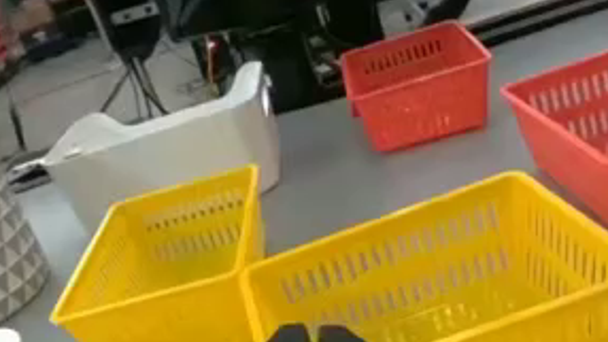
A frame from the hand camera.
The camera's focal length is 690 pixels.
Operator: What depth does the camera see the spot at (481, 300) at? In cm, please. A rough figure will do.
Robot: It's roughly 42 centimeters from the lens.
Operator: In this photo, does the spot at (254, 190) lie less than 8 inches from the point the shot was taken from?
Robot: No
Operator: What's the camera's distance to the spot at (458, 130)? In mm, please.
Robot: The camera is 668 millimeters from the spot at (458, 130).
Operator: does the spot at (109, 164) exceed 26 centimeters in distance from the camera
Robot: Yes
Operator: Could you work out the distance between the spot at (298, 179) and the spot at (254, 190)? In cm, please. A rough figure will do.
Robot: Around 16 centimeters, point to point.
